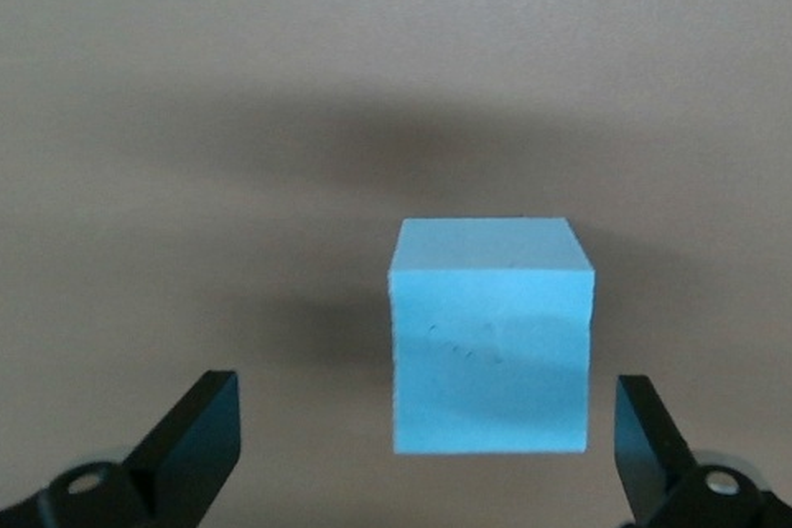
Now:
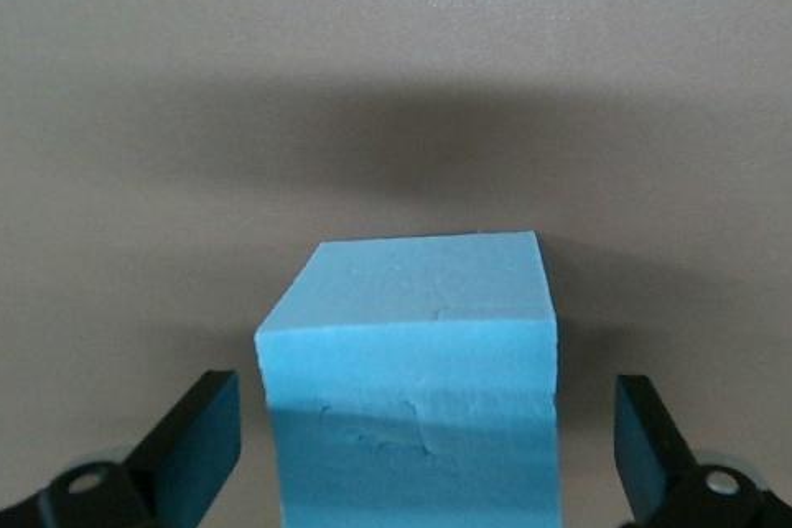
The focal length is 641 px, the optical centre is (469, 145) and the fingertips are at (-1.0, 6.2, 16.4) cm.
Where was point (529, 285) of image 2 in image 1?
[570, 252]
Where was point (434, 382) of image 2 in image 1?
[508, 311]
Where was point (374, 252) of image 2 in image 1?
[449, 226]
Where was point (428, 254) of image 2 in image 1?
[490, 229]
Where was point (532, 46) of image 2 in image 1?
[572, 81]
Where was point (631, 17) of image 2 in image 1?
[645, 64]
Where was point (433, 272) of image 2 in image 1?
[499, 241]
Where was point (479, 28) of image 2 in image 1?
[534, 66]
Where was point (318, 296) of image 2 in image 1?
[424, 251]
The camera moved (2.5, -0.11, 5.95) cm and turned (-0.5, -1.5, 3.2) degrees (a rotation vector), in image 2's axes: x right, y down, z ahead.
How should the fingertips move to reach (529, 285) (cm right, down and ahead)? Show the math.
Match in image 1: (570, 252)
Lens distortion: small
Without the rotation = (570, 252) rotated by (0.5, 1.5, -3.2) degrees = (593, 240)
Disparity in x = 593 − 529 = 64 px
Pixels from centre = 593 − 469 = 124 px
Depth = (focal length × move right − pixels from centre × move ahead) ÷ disparity = (641 × 2.5 − 124 × 5.95) ÷ 64 = (1602.5 − 737.8) ÷ 64 = 864.7 ÷ 64 = 13.5 cm
Right of the camera = (x − centre x) × depth ÷ focal length = (529 − 469) × 13.5 ÷ 641 = 1.3 cm
Down from the camera = (y − centre y) × depth ÷ focal length = (285 − 145) × 13.5 ÷ 641 = 2.9 cm
Offset = (right, down, depth) − fingertips = (1.3, 2.9, 13.5) − (-1.0, 6.2, 16.4) = (2.3, -3.3, -2.9) cm
Between the fingers? no
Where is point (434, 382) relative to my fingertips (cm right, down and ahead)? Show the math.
Match in image 1: (508, 311)
Lens distortion: small
Without the rotation = (508, 311) rotated by (0.5, 1.5, -3.2) degrees = (534, 302)
Disparity in x = 534 − 434 = 100 px
Pixels from centre = 534 − 469 = 65 px
Depth = (focal length × move right − pixels from centre × move ahead) ÷ disparity = (641 × 2.5 − 65 × 5.95) ÷ 100 = (1602.5 − 386.75) ÷ 100 = 1215.75 ÷ 100 = 12.2 cm
Right of the camera = (x − centre x) × depth ÷ focal length = (434 − 469) × 12.2 ÷ 641 = -0.7 cm
Down from the camera = (y − centre y) × depth ÷ focal length = (382 − 145) × 12.2 ÷ 641 = 4.5 cm
Offset = (right, down, depth) − fingertips = (-0.7, 4.5, 12.2) − (-1.0, 6.2, 16.4) = (0.3, -1.7, -4.2) cm
Between the fingers? no
